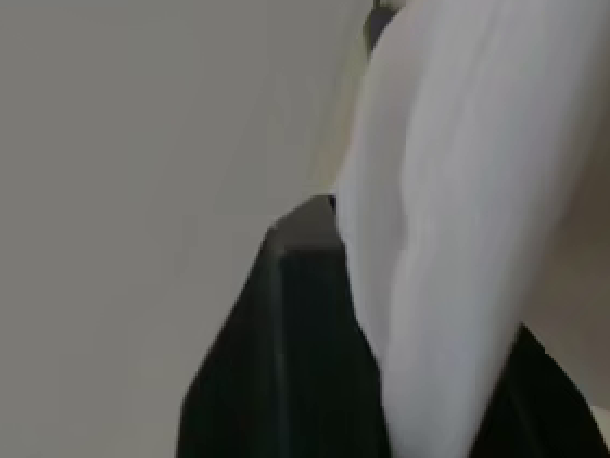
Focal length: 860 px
Q1. Guess how far the spot at pixel column 220, row 374 is from the lens. [inches] Round it.
A1. 3 inches

Q2. Report the depth value at the spot at pixel column 11, row 202. [inches] Round it.
A2. 20 inches

Q3. Guess how far the spot at pixel column 37, row 298 is from the lens. [inches] Round it.
A3. 20 inches

